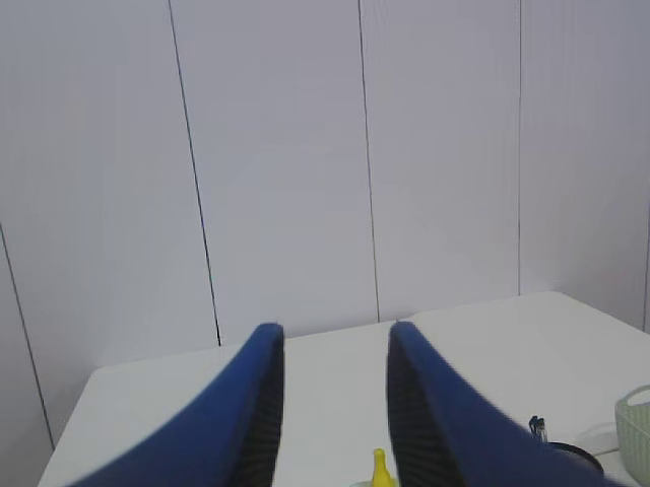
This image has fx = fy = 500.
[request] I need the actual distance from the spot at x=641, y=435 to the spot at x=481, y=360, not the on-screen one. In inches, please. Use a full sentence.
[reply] The distance from the spot at x=641, y=435 to the spot at x=481, y=360 is 16.1 inches.
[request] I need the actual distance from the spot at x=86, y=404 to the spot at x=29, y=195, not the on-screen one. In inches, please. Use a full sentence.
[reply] The distance from the spot at x=86, y=404 to the spot at x=29, y=195 is 17.5 inches.
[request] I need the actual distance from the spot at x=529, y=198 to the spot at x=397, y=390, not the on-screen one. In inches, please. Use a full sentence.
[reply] The distance from the spot at x=529, y=198 to the spot at x=397, y=390 is 51.9 inches.
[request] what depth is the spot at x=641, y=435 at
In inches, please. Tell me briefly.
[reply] The depth at the spot at x=641, y=435 is 25.7 inches.
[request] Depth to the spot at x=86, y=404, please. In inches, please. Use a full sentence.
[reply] From the lens, the spot at x=86, y=404 is about 40.1 inches away.
